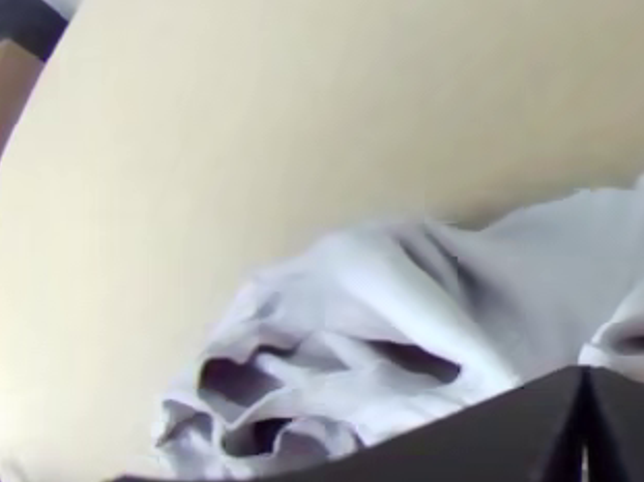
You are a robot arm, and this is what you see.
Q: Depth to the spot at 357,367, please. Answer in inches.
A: 15 inches, roughly.
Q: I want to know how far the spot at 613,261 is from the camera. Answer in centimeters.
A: Depth: 35 centimeters.
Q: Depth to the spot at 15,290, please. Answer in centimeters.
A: 66 centimeters, roughly.
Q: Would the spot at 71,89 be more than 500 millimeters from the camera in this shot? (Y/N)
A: Y
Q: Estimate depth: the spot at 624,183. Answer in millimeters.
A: Looks like 387 millimeters.
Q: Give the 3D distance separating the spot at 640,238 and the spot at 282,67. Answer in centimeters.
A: Approximately 32 centimeters.
